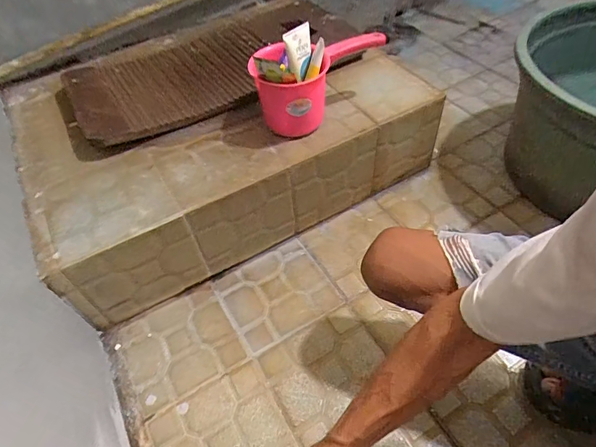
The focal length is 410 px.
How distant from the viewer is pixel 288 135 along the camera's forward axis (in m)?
0.816

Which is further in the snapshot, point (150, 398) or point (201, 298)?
point (201, 298)

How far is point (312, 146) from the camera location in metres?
0.782

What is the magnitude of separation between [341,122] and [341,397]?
50.6cm

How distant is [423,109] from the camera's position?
0.799m

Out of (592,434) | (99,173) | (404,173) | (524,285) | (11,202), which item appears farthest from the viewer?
(404,173)

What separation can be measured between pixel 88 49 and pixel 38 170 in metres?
0.441

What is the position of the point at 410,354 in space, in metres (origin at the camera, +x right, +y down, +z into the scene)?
(0.112, 0.130, 0.410)

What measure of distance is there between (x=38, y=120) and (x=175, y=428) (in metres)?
0.826

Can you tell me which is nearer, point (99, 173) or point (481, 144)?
point (99, 173)

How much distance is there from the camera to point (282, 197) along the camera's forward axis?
793 millimetres

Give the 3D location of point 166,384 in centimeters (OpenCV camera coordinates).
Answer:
(-22.9, 28.1, 71.9)

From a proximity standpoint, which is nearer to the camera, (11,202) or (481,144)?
(11,202)

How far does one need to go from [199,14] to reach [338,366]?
943mm

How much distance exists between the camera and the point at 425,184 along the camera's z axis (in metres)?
0.921

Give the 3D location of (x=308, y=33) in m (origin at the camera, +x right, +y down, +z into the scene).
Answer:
(0.019, -0.347, 0.752)

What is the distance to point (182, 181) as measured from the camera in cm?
75.9

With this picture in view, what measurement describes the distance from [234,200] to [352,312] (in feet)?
0.990

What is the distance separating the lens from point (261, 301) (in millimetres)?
800

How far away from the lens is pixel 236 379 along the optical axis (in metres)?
0.713

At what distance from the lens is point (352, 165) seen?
83.4 cm

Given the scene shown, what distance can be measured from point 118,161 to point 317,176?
15.33 inches

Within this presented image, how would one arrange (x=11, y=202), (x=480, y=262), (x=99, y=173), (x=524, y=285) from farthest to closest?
1. (x=99, y=173)
2. (x=11, y=202)
3. (x=480, y=262)
4. (x=524, y=285)
